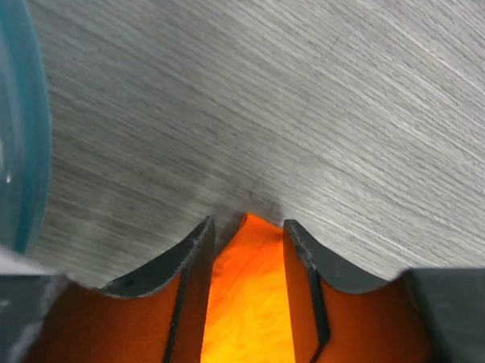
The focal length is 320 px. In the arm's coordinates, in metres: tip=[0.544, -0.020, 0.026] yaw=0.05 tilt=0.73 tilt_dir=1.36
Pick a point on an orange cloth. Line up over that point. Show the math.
Orange cloth: pixel (247, 336)
Spot straight below the gripper: (248, 221)
Gap right in the image ≈ 0.000 m
Gap up in the image ≈ -0.067 m
Image right, in the arm's axes = (cos(yaw), sin(yaw)) = (cos(0.05), sin(0.05)) = (0.999, 0.050)
Image up, in the arm's axes = (-sin(yaw), cos(yaw)) = (-0.050, 0.999)
Move = gap right × image right + gap up × image up = 0.000 × (0.999, 0.050) + (-0.067) × (-0.050, 0.999) = (0.003, -0.067) m
Target = tip + move = (0.544, -0.020) + (0.003, -0.067) = (0.547, -0.087) m
Distance to move = √(0.003² + (-0.067)²) = 0.067 m
Already lined up (within 0.02 m)? 0.067 ≥ 0.02, so no
